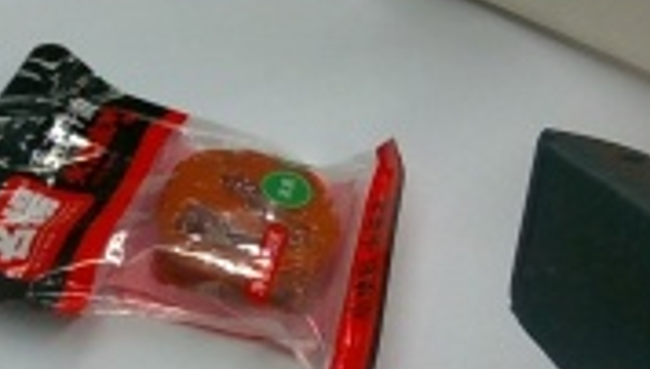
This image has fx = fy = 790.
distance camera to pixel [527, 155]: 0.336 metres
farther from viewpoint pixel [115, 107] vs pixel [63, 275]: pixel [115, 107]
true distance pixel [527, 155] to the small snack packet at pixel [184, 217]: 0.154 metres
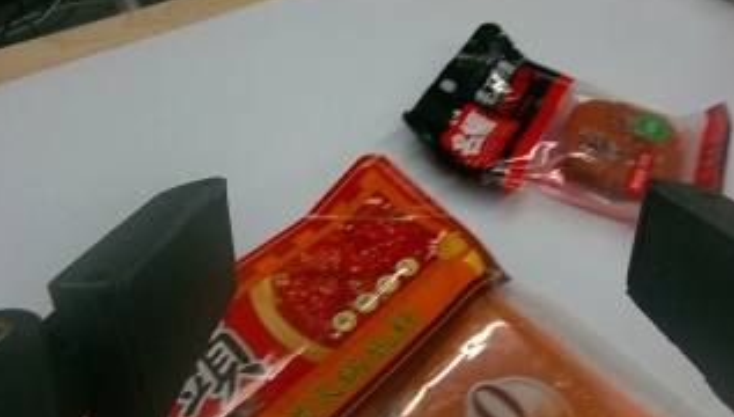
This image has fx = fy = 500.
distance camera to pixel [644, 334]: 0.192 metres
farther from viewpoint the large orange packet at pixel [397, 327] vs the small red-and-black packet at pixel [561, 126]: the small red-and-black packet
true distance the small red-and-black packet at pixel [561, 126] to the large orange packet at pixel [397, 327]: 0.139 metres
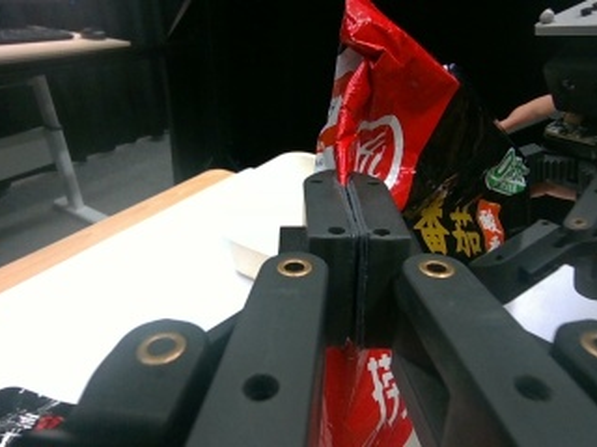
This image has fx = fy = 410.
distance camera to the bag at pixel [396, 131]: 0.135 metres
farther from viewpoint pixel [379, 123] vs pixel [133, 151]: pixel [133, 151]
true distance pixel [497, 215] to the bag at pixel [396, 131]: 0.074 metres
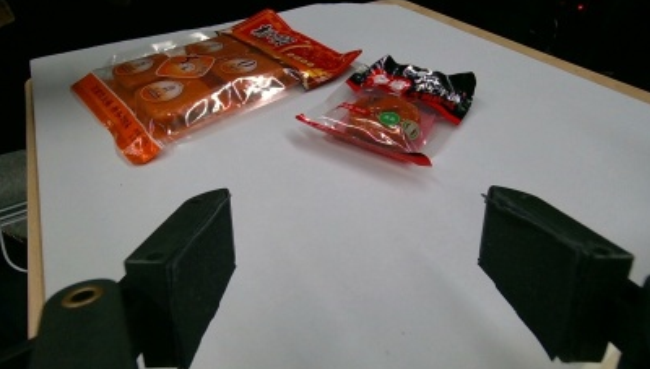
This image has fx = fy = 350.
distance camera to the small red-and-black packet at pixel [390, 106]: 0.297 metres
true distance the large orange packet at pixel [186, 75] to the small red-and-black packet at pixel [390, 106]: 0.195 metres
